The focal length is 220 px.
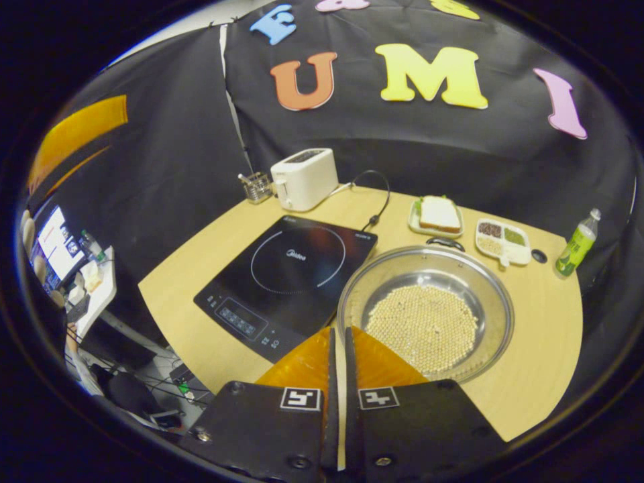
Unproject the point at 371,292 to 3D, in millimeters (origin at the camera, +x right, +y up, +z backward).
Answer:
(82, -97, -347)

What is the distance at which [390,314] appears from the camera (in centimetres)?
33.1

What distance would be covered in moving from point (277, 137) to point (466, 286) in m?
0.970

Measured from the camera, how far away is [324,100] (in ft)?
2.196

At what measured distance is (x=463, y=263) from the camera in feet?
1.074

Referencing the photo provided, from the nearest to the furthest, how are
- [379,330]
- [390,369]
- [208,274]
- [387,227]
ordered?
1. [390,369]
2. [379,330]
3. [208,274]
4. [387,227]

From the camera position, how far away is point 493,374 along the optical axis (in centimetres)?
19.5

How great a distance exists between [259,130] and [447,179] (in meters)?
0.875

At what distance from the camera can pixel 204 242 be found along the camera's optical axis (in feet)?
1.952

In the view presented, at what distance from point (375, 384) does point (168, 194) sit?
1.032 m

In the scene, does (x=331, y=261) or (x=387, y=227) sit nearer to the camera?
(x=331, y=261)

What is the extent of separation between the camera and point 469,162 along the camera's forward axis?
0.558m

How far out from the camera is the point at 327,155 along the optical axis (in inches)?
26.20

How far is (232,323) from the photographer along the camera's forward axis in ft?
1.019

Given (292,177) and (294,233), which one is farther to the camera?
(292,177)

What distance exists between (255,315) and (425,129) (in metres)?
0.774

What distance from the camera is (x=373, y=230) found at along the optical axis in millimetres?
561

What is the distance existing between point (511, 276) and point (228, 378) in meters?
0.616

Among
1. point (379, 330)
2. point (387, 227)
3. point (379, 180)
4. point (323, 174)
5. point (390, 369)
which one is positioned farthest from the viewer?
point (379, 180)

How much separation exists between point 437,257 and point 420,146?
20.15 inches

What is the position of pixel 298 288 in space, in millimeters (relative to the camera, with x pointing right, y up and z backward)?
(-42, -91, -362)

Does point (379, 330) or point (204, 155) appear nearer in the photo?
point (379, 330)

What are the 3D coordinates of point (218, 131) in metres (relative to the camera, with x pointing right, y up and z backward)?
(-0.472, 0.555, -0.767)
